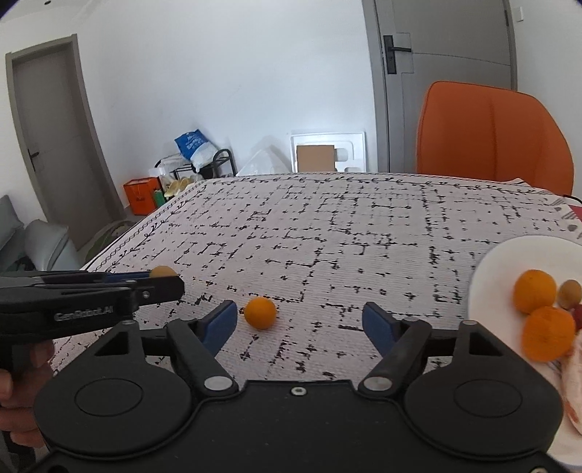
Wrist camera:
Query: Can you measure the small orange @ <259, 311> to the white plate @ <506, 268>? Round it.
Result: Somewhere around 0.20 m.
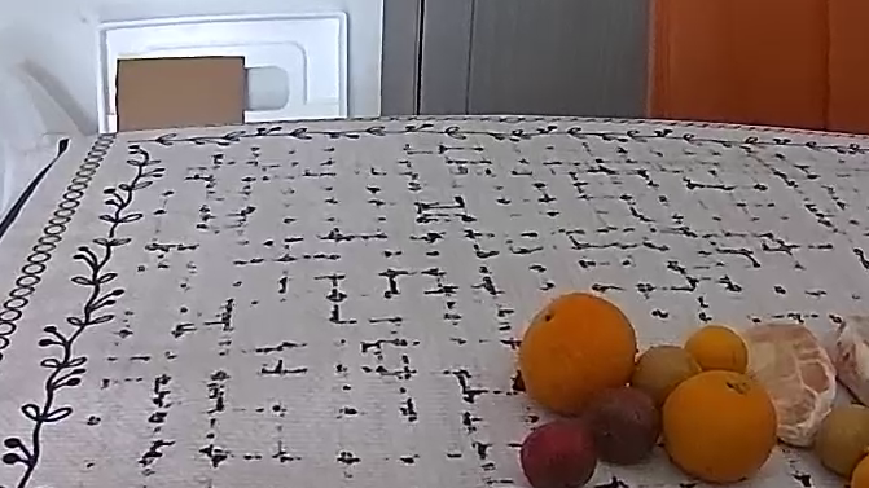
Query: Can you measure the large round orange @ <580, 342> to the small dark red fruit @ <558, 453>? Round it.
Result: Somewhere around 0.05 m.
